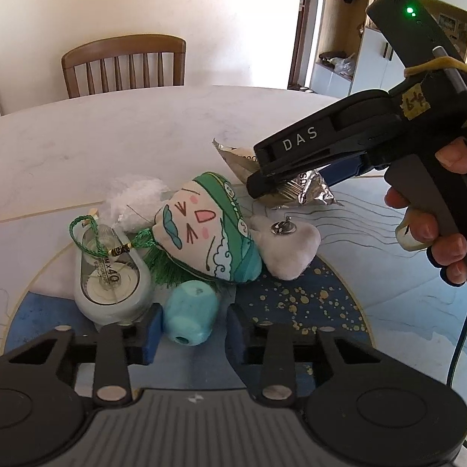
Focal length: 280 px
Which direction in the image, down or up, should the small pale-blue cup at (192, 316) be moved toward the stuffed charm at (209, 233)?
Answer: up
For the small pale-blue cup at (192, 316) to reach the pack at (307, 188), which depth direction relative to the camera is needed: farther or closer?
Answer: farther
The stuffed charm at (209, 233) doesn't move. Which way, right or left, does the tape dispenser at (111, 278) need to travel in the image to reach it?
Answer: right
In the photo, does the stuffed charm at (209, 233) lie right or left of the pack at (307, 188)?
Answer: left
Versus the small pale-blue cup at (192, 316), is the tape dispenser at (111, 278) further right or further left in the image?
Answer: left
Should the white fluffy wad at (134, 199) be moved right or left so that it lands in the horizontal middle of the photo?
Answer: right
Quick one: is the small pale-blue cup at (192, 316) farther from the lens than the white fluffy wad at (134, 199), or closer?
Answer: closer
Going by the picture alone, is the small pale-blue cup at (192, 316) up or down from the pack at (307, 188)? One word.
Answer: down
